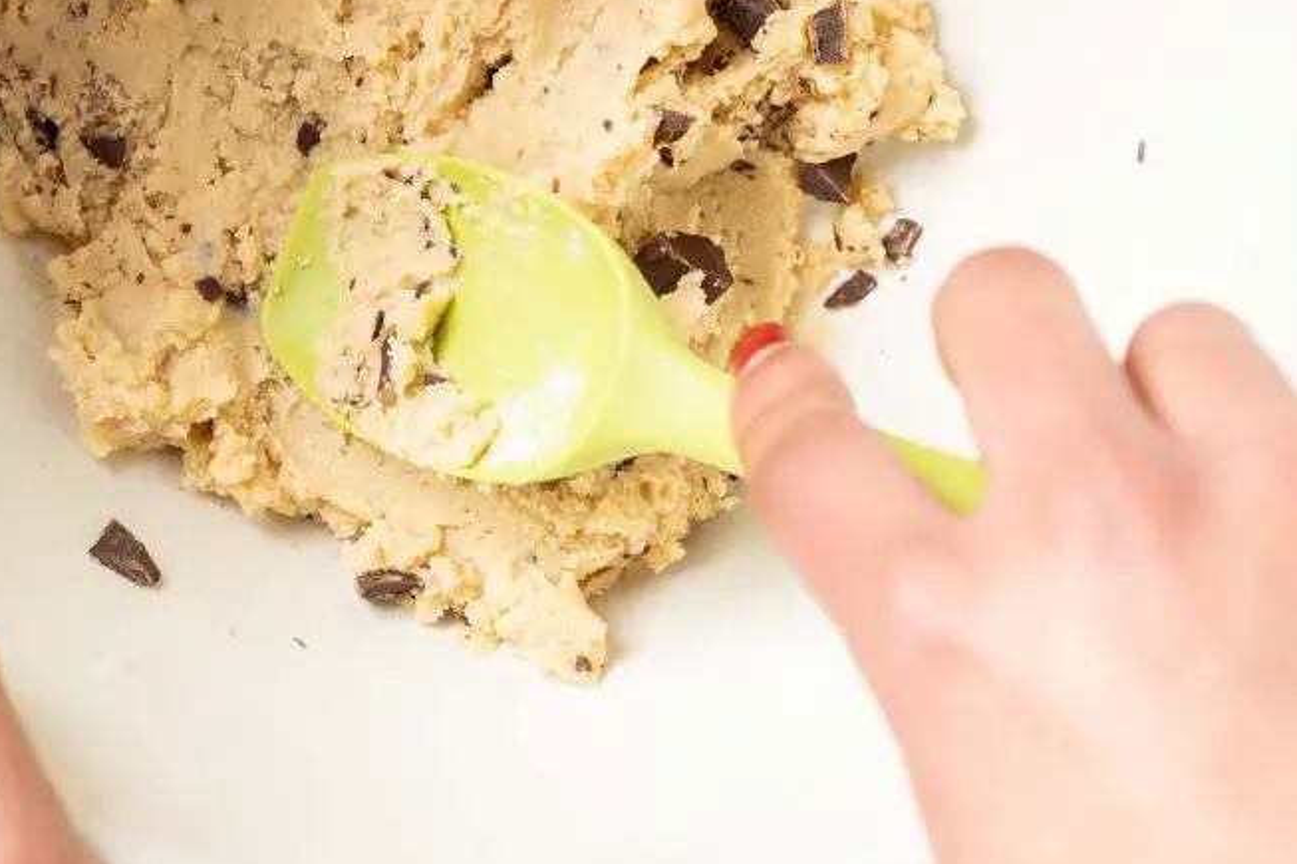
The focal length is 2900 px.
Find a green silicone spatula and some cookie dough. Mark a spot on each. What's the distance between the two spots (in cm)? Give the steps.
Green silicone spatula: pixel (543, 338), depth ≈ 47.1 cm
Cookie dough: pixel (418, 18), depth ≈ 49.1 cm
Offset in the image plane ≈ 5.6 cm
Depth offset = 49.1 - 47.1 = 2.0 cm
Straight-line distance = sqrt(offset in the image plane^2 + depth offset^2) = sqrt(5.6^2 + 2.0^2) = 5.9 cm
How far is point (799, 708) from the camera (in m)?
0.444
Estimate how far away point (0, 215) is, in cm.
48.4
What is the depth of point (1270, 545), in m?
0.342
